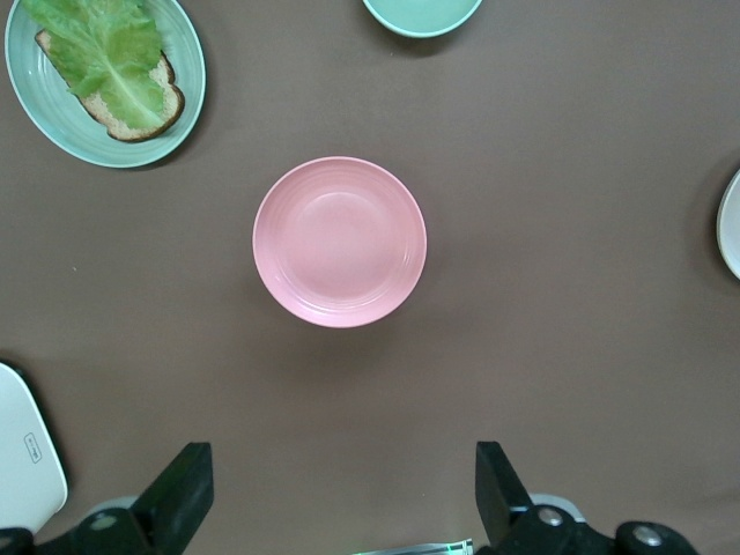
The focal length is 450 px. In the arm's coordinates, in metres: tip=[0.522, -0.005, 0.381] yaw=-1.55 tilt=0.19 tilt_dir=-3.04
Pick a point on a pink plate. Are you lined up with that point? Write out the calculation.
Pink plate: pixel (340, 236)
Spot straight below the gripper: (359, 246)
Gap right in the picture ≈ -0.022 m
Gap up in the picture ≈ 0.012 m
Picture right, in the arm's axes = (cos(yaw), sin(yaw)) = (cos(-1.55), sin(-1.55)) = (0.021, -1.000)
Picture up, in the arm's axes = (-sin(yaw), cos(yaw)) = (1.000, 0.021)
Move = gap right · picture right + gap up · picture up = -0.022 · (0.021, -1.000) + 0.012 · (1.000, 0.021) = (0.012, 0.022) m
Goal = tip + move = (0.522, -0.005) + (0.012, 0.022) = (0.534, 0.017) m
Length of the move = √(0.012² + 0.022²) = 0.025 m
Lined up (within 0.02 m)? 0.025 ≥ 0.02, so no
